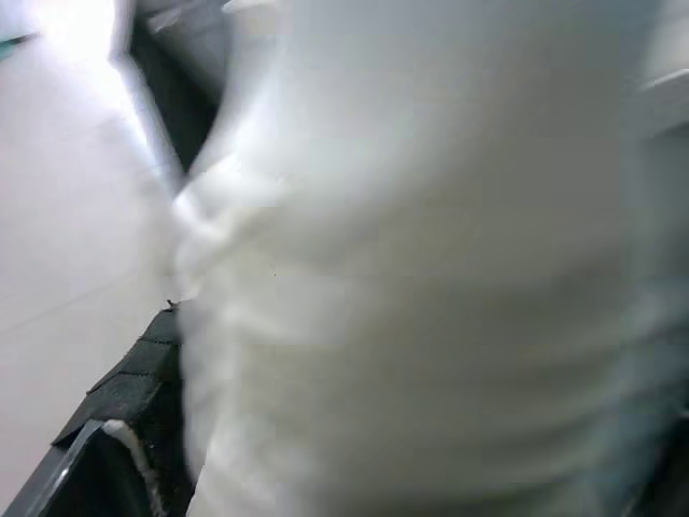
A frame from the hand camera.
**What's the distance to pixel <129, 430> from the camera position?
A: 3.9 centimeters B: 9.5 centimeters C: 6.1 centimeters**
C: 6.1 centimeters

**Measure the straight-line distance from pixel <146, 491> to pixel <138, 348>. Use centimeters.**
2.2 centimeters

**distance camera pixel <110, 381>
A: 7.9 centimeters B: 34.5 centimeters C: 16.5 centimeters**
A: 7.9 centimeters

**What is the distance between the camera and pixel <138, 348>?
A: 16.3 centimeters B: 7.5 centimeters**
B: 7.5 centimeters

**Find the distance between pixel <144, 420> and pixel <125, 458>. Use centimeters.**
0.5 centimeters

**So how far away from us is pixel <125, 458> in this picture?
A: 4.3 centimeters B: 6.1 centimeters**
B: 6.1 centimeters

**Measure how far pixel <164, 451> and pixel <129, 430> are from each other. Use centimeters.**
0.9 centimeters

